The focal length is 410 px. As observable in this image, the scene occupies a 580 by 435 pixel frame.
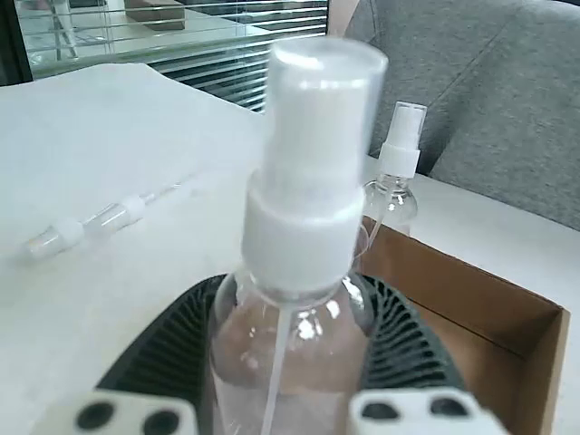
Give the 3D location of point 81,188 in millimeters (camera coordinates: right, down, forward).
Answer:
(-213, -28, 405)

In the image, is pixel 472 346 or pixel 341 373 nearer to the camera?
pixel 341 373

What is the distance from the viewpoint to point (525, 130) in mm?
417

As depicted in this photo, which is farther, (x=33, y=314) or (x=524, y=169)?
(x=524, y=169)

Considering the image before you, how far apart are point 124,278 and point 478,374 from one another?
275mm

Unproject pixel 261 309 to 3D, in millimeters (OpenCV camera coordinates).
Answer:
(-9, 22, 100)

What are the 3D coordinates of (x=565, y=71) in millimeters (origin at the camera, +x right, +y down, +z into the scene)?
(246, -134, 374)

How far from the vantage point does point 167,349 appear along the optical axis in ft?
0.305

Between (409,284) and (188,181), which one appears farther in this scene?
(188,181)

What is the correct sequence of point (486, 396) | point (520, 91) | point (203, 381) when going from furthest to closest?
1. point (520, 91)
2. point (486, 396)
3. point (203, 381)

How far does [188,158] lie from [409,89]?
27.0 cm

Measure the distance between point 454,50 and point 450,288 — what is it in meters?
0.258

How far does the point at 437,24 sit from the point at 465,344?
0.315m

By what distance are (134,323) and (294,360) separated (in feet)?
0.752

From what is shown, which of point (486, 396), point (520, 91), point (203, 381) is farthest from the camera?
point (520, 91)

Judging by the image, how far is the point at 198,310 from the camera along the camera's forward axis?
10.6cm

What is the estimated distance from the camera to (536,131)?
411mm

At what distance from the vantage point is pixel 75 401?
7.3 centimetres

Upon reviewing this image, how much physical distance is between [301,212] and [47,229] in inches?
13.34

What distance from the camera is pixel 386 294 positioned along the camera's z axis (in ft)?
0.365

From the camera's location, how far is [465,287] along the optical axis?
29.9cm

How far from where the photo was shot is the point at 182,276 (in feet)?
1.100

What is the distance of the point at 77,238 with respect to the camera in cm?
35.6
